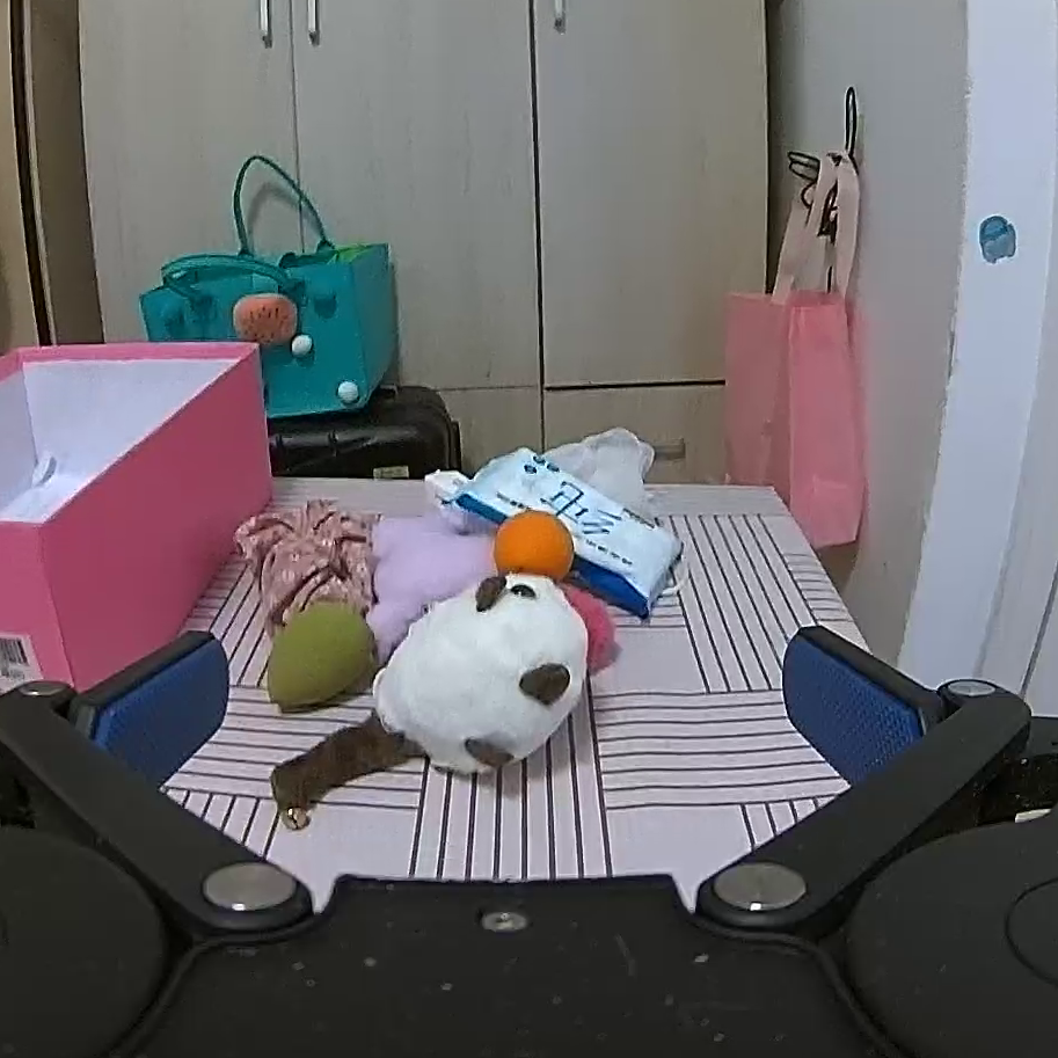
If the blue-and-white packet were picked up and set down at the green sponge, it would have traveled across the image to the left.
With the lilac plush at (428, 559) as the reference, the blue-and-white packet lies to the right in the picture.
To reach the green sponge, the orange ball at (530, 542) would have to move horizontally in the image, toward the left.
